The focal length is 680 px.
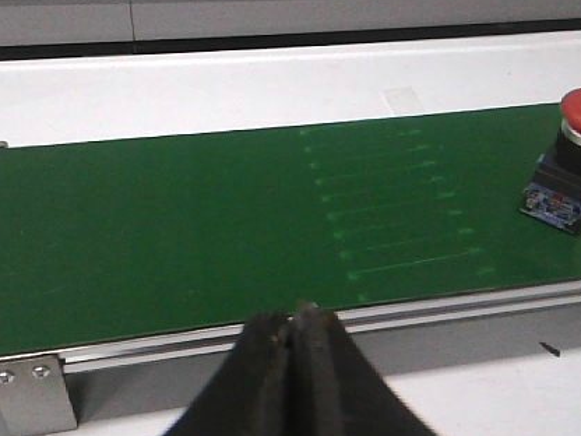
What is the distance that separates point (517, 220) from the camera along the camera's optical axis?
15.54 inches

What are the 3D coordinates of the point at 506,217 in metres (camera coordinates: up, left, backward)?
(0.000, -0.124, -0.395)

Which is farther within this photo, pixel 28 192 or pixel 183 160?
pixel 183 160

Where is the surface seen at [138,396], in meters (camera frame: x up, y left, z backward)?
(-0.098, 0.084, -0.383)

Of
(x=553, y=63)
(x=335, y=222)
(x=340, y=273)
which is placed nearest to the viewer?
(x=340, y=273)

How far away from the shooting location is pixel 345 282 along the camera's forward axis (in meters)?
0.357

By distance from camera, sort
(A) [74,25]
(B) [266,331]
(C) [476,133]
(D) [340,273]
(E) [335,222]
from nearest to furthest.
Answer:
1. (B) [266,331]
2. (D) [340,273]
3. (E) [335,222]
4. (C) [476,133]
5. (A) [74,25]

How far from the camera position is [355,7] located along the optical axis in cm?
62.0

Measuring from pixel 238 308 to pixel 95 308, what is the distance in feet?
0.228

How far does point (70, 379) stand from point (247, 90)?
0.298m

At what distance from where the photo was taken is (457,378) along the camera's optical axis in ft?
1.318

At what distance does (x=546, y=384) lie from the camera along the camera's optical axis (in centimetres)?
40.1

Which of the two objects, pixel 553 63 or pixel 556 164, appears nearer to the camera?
pixel 556 164

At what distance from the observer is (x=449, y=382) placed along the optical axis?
400 millimetres

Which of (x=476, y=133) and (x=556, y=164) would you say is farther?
(x=476, y=133)

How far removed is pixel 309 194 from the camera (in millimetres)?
400

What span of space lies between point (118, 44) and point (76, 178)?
0.250m

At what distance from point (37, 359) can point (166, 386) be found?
8.9 centimetres

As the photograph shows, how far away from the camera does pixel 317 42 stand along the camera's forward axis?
644 mm

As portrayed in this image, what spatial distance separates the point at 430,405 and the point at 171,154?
0.694 ft

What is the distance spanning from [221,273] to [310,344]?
25.6 cm

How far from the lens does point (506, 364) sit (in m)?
0.410

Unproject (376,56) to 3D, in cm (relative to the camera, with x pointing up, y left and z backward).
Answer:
(15.0, -8.0, -63.4)
